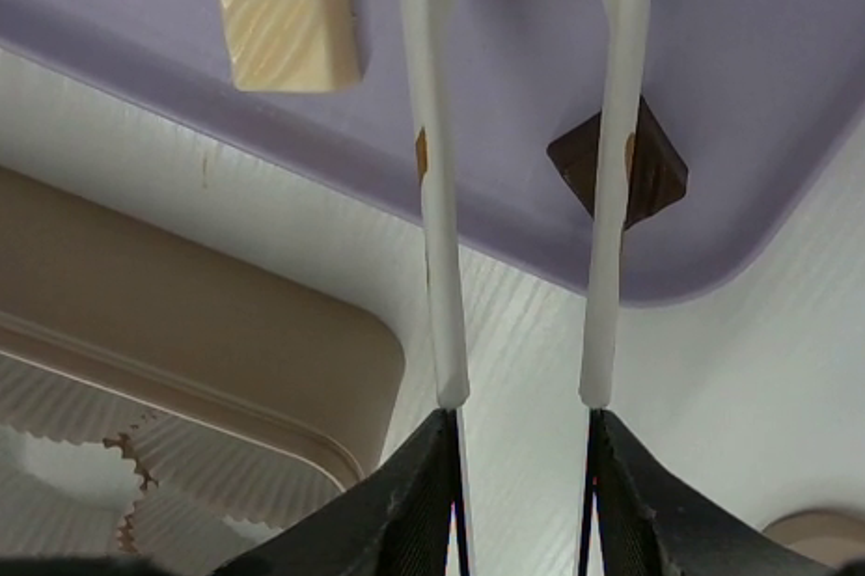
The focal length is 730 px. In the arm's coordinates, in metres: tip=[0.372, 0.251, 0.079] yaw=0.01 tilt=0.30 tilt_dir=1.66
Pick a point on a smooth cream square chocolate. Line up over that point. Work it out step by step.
Smooth cream square chocolate: at (286, 15)
Where the gripper would land: (526, 275)
Gap right in the image: about -0.052 m
Gap up in the image: about 0.069 m
Image right, in the arm's axes = (cos(yaw), sin(yaw)) = (cos(0.01), sin(0.01)) = (1.000, 0.010)
Image up, in the arm's axes = (-sin(yaw), cos(yaw)) = (-0.010, 1.000)
Move = gap right * image right + gap up * image up = -0.052 * (1.000, 0.010) + 0.069 * (-0.010, 1.000) = (-0.053, 0.068) m
Target = tip + move = (0.372, 0.251) + (-0.053, 0.068) = (0.319, 0.319) m
Distance to move = sqrt((-0.053)^2 + 0.068^2) = 0.086 m
Lined up before the move (within 0.02 m)? 0.086 >= 0.02, so no
